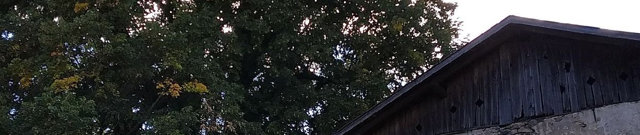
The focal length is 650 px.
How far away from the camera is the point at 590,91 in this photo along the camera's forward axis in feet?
29.4

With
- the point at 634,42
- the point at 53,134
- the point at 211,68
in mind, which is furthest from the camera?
the point at 211,68

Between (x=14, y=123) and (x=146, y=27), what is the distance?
3.33 metres

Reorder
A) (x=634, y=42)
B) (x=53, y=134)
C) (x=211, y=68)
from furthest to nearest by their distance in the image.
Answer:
(x=211, y=68)
(x=53, y=134)
(x=634, y=42)

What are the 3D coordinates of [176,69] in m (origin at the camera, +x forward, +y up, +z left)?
(13.78, -0.04, 3.06)

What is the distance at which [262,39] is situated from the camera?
1630cm

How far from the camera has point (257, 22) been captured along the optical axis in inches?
617

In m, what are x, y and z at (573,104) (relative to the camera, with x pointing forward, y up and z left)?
(9.05, -0.50, -3.51)

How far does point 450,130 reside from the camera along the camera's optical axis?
10124 mm

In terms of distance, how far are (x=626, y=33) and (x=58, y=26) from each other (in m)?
10.2

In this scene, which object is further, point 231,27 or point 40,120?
point 231,27

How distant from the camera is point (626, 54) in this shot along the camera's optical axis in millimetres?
8873

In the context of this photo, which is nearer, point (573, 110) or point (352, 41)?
point (573, 110)

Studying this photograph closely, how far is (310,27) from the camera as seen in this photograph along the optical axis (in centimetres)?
1648

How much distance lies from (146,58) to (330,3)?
5.93 m

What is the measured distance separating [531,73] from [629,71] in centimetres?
134

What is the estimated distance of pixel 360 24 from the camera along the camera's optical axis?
16983 millimetres

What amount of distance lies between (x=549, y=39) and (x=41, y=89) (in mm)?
9740

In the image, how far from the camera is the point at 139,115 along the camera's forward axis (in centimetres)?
1437

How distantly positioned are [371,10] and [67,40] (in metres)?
7.72

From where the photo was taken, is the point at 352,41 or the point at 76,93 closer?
the point at 76,93

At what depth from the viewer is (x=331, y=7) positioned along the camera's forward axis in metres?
17.9

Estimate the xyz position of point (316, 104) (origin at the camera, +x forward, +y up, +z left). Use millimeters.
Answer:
(16086, -904, 94)
